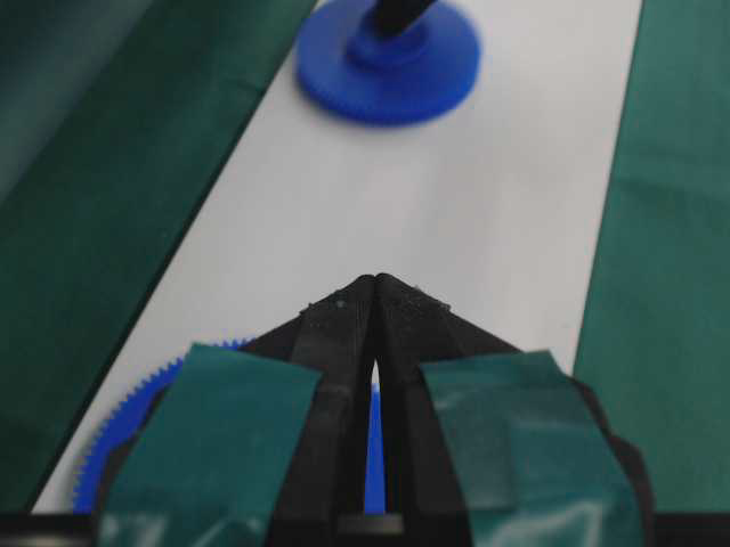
(1) In this picture, how far from the camera is the spot at pixel (x=278, y=51)? Answer in a sentence.
Solution: Seen from the camera, the spot at pixel (x=278, y=51) lies at a depth of 0.446 metres.
(2) Need depth of the spot at pixel (x=467, y=160) from the camera. Answer in a sentence.
Solution: As far as I can tell, the spot at pixel (x=467, y=160) is 0.395 metres from the camera.
(3) what depth is the spot at pixel (x=483, y=505) at
Answer in a sentence.
Solution: From the viewpoint of this photo, the spot at pixel (x=483, y=505) is 0.070 metres away.
(4) What distance is the spot at pixel (x=440, y=124) from the camera at? Answer in a sentence.
Solution: In this image, the depth of the spot at pixel (x=440, y=124) is roughly 0.408 metres.
(5) How far away does the spot at pixel (x=493, y=71) sit from the point where this was shot? Answer in a sentence.
Solution: The spot at pixel (x=493, y=71) is at a depth of 0.433 metres.
(6) Does the camera see the spot at pixel (x=630, y=414) from a shorter distance than the spot at pixel (x=423, y=471)? True or false?
Solution: False.
(7) Between the spot at pixel (x=630, y=414) and the spot at pixel (x=423, y=471), what's the distance? Answer in a sentence.
Solution: From the spot at pixel (x=630, y=414) to the spot at pixel (x=423, y=471) it is 0.276 metres.
